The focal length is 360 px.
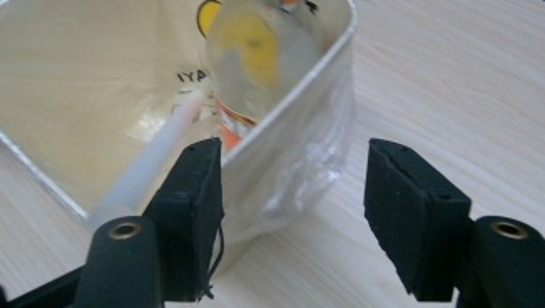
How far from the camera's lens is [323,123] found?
0.629ft

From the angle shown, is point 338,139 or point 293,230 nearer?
point 338,139

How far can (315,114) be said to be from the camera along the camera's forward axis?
177 mm

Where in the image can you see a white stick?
[151,161]

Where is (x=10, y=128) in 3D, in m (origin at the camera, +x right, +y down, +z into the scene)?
(-0.116, -0.012, 0.157)

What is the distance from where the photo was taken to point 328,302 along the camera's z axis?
0.798 feet

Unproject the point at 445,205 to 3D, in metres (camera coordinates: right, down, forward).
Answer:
(0.033, 0.010, 0.071)

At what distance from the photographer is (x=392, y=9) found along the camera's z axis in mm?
382

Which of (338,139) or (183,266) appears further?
(338,139)

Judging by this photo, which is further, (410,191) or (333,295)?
(333,295)

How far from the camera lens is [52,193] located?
0.421 ft

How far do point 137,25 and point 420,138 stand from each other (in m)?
0.237

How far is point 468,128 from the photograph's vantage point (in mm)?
307

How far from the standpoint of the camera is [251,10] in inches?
6.47

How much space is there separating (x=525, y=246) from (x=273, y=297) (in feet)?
0.664

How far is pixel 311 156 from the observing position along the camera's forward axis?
0.667 ft

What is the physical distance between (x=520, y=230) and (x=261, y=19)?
13.3 centimetres

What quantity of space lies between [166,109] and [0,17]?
0.144 metres
